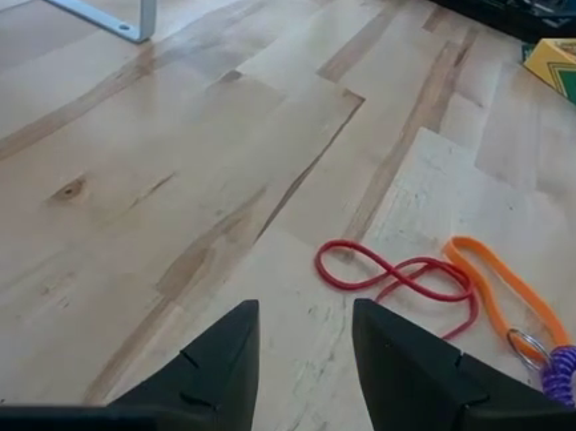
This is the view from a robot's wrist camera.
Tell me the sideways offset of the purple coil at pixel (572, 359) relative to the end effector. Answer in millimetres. right 122
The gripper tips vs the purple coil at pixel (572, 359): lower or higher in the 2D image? higher
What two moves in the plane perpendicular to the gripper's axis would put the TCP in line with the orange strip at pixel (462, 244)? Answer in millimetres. right 94 / down 27
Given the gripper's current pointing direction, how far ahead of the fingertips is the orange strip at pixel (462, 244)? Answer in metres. 0.124
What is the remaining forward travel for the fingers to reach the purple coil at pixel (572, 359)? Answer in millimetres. 61
